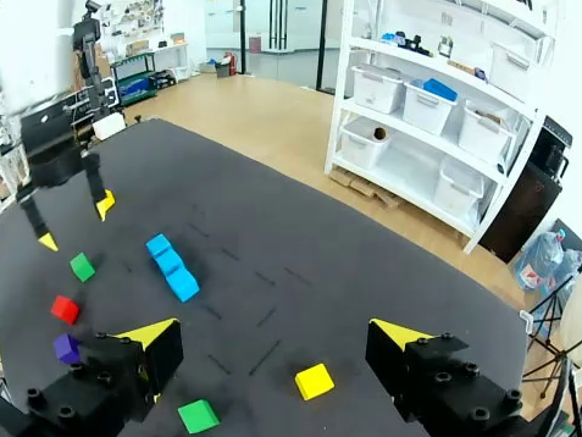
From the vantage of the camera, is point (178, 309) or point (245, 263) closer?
point (178, 309)

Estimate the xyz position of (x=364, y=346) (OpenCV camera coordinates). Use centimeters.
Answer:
(9.3, 15.8, 28.5)

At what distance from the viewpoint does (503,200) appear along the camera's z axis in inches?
41.63

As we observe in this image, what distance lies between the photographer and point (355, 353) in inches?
10.94

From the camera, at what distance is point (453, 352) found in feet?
0.201

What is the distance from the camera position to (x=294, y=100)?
291.9 cm

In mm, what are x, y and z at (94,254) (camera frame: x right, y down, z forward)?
(-343, 58, 353)

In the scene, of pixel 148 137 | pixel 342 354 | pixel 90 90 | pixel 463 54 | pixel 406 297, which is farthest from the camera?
pixel 90 90

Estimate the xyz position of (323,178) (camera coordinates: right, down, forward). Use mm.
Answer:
(230, -278, 1784)

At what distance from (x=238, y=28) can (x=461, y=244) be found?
4.137m

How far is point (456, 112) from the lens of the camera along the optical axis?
4.136 ft

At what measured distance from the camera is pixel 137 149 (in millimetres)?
608

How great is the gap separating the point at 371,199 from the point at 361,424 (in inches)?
61.07

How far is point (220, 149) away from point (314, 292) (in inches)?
16.85

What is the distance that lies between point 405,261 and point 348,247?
0.099 m

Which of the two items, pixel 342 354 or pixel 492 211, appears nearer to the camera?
pixel 342 354

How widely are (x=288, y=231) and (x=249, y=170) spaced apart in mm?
193

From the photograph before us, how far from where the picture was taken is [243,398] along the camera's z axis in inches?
9.12

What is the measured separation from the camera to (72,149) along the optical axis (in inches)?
7.46

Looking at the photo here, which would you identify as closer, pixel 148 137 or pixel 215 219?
pixel 215 219

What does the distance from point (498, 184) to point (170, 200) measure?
1.619 m

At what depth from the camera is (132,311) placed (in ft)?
0.960

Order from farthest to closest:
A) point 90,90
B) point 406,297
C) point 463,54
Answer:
point 90,90, point 463,54, point 406,297
